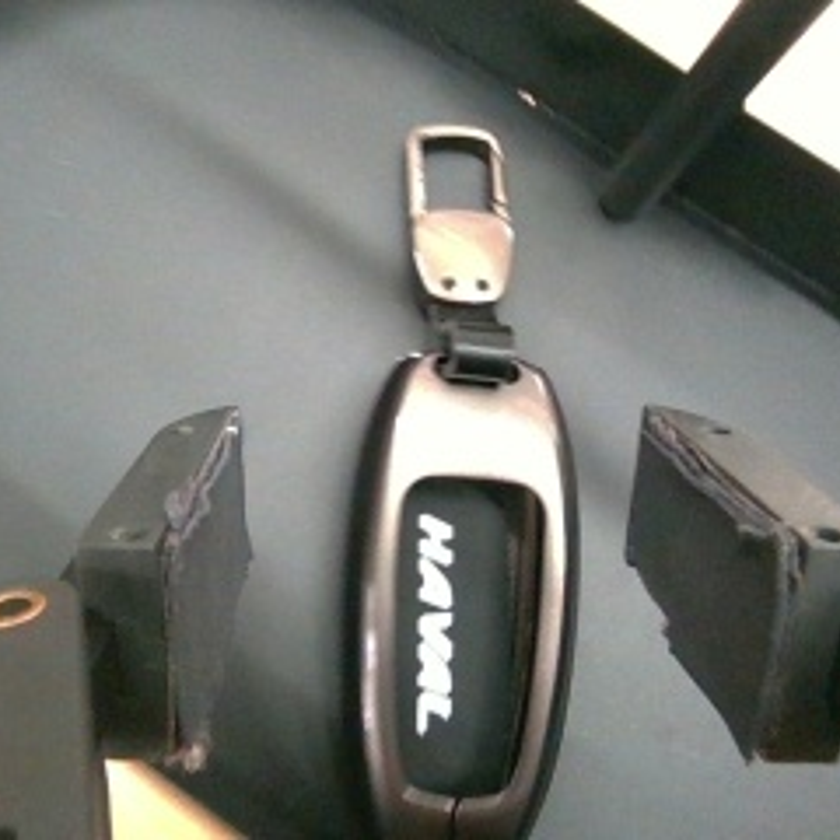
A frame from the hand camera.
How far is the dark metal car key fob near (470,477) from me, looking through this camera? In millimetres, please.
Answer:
131 mm
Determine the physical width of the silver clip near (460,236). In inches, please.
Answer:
0.8 in
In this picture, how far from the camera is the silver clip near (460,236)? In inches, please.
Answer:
6.4 in
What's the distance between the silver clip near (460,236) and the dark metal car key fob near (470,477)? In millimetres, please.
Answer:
59 mm
